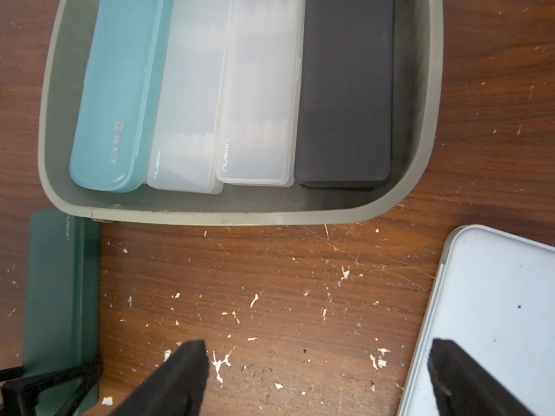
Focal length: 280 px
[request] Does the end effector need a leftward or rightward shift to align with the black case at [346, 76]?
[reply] Right.
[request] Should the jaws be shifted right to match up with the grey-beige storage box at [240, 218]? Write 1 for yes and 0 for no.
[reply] 0
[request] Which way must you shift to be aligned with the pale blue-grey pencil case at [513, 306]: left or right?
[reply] Right.
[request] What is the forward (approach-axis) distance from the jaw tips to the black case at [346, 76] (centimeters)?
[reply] 17.1 cm.
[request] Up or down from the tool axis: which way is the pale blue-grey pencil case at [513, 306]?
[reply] Down.
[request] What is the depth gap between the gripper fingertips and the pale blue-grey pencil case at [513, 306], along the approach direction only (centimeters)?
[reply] 7.6 cm.
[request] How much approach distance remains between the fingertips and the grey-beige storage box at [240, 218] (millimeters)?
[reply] 112 mm.
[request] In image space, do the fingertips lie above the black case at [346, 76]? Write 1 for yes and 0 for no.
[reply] 0.
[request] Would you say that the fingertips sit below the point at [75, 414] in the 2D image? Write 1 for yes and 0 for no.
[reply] 0.
